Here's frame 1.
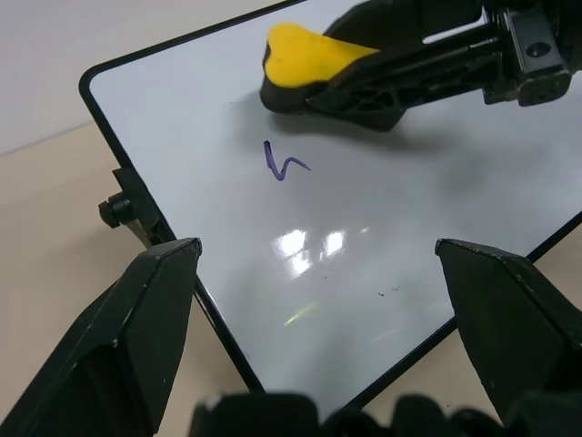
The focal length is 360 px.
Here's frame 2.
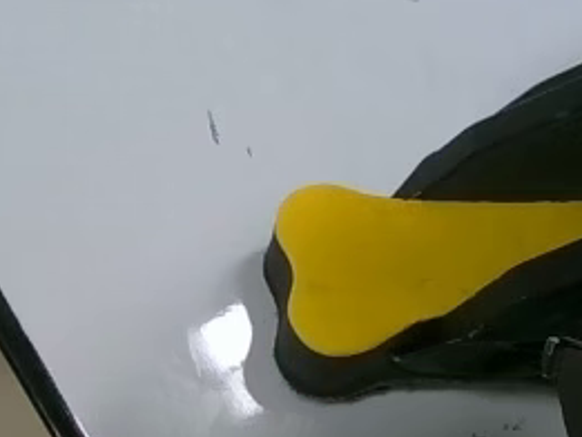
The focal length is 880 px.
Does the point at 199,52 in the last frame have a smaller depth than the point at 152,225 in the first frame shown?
No
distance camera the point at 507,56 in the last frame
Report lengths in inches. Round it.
8 inches
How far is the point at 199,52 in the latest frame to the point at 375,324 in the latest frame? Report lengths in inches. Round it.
3 inches
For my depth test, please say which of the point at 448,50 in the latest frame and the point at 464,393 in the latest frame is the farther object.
The point at 448,50 in the latest frame
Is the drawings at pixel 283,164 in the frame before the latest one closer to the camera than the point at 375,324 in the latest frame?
No
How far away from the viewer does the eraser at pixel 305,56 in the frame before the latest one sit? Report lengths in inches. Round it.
6 inches
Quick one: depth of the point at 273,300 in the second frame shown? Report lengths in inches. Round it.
7 inches
